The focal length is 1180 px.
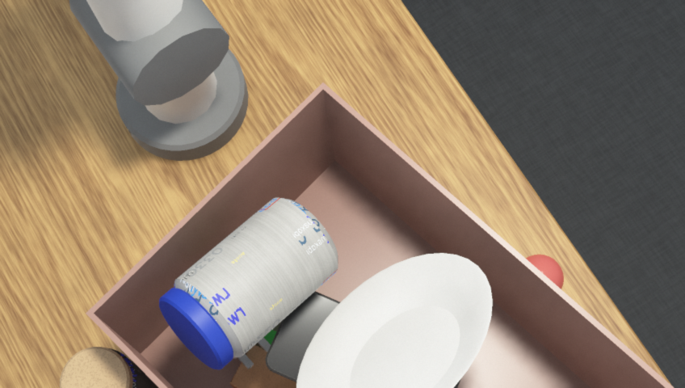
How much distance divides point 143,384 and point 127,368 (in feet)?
0.135

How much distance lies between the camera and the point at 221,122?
3.569ft

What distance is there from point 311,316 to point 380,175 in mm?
147

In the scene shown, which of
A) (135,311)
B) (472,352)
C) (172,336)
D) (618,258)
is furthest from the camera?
(618,258)

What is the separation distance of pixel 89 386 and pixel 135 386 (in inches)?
1.48

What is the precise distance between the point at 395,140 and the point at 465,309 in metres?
0.279

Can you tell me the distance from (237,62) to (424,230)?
0.787 ft

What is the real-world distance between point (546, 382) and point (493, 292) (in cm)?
9.2

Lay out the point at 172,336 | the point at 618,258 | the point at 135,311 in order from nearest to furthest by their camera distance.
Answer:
the point at 135,311
the point at 172,336
the point at 618,258

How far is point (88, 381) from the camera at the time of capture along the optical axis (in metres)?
0.936

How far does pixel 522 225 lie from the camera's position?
42.44 inches

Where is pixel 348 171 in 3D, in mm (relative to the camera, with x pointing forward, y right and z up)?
(1099, 6, 21)

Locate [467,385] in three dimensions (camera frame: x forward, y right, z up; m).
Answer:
(1.032, 0.109, -0.168)

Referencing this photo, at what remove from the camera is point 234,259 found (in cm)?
88.3

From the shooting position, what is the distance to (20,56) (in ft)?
3.802

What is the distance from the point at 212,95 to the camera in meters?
1.088

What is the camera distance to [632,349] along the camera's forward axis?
3.403ft

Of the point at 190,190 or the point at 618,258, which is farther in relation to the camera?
the point at 618,258

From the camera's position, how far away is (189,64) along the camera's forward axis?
962mm

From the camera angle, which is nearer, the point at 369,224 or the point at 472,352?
the point at 472,352

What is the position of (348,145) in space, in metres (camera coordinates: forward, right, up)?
(1.022, 0.005, 0.042)

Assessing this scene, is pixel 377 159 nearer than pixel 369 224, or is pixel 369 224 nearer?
pixel 377 159

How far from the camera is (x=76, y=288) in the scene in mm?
1081
